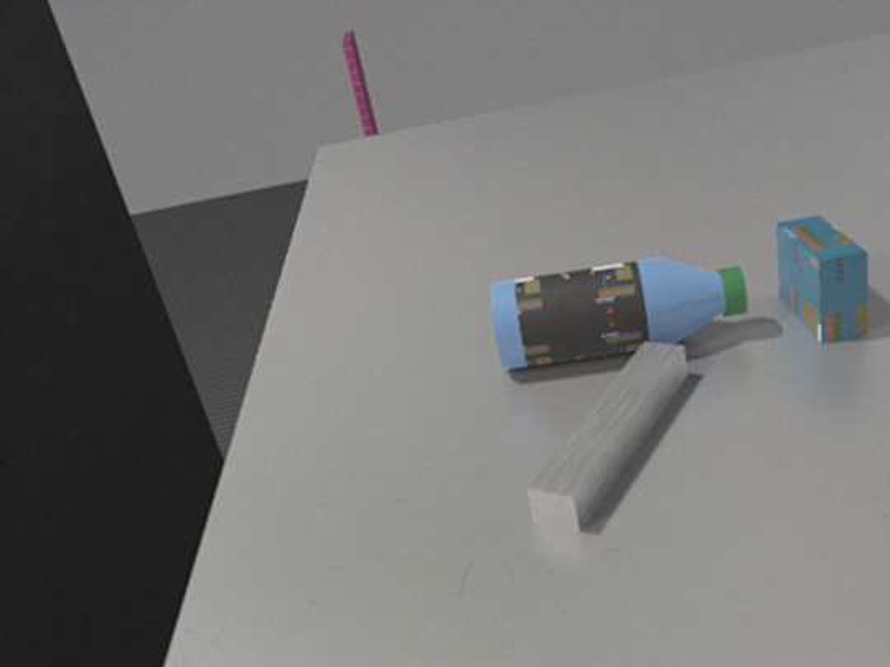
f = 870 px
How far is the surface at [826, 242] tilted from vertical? 90 deg
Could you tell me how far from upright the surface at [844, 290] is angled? 0 deg
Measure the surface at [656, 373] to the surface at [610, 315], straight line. 5.4 cm
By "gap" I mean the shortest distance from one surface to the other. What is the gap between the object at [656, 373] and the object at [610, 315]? 0.8 cm
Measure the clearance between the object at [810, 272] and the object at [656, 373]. 8.4 cm
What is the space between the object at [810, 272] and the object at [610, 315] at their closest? 3.3 cm
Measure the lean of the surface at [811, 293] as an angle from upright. 0 deg
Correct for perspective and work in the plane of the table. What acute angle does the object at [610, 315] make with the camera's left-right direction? 5 deg
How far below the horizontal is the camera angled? 25 deg
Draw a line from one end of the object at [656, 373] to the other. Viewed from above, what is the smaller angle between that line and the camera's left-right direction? 56 deg
